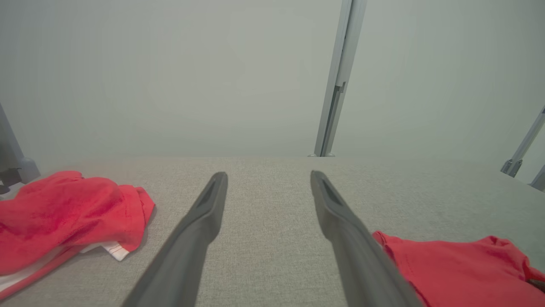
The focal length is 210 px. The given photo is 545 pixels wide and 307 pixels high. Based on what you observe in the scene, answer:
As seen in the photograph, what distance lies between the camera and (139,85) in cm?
58.6

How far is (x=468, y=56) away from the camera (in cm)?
69.3

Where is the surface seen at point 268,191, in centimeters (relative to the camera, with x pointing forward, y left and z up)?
(32.5, 0.6, -4.4)

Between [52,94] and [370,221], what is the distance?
2.761ft

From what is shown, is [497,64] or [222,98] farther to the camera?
[497,64]

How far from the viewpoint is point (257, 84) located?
642 millimetres

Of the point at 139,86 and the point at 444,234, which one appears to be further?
the point at 139,86

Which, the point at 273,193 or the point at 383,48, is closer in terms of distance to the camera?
the point at 273,193

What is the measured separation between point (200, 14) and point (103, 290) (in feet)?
2.016

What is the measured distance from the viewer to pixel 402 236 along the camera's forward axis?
10.19 inches

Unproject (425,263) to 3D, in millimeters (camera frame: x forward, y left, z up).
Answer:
(190, -143, -94)

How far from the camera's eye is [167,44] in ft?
1.810

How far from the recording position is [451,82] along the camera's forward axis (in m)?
0.733

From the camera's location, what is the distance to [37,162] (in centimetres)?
63.4

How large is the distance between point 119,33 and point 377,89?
0.783 meters

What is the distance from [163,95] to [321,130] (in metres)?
0.529

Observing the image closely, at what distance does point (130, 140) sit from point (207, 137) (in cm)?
23.7

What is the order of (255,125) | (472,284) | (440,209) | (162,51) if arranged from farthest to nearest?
1. (255,125)
2. (162,51)
3. (440,209)
4. (472,284)

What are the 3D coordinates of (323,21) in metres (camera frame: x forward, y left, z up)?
(0.588, -0.146, 0.405)

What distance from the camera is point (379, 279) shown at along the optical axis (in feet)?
0.179

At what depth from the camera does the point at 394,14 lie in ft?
1.985

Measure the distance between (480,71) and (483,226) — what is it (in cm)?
76.8

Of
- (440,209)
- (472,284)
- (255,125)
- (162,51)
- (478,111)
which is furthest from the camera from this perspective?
(478,111)
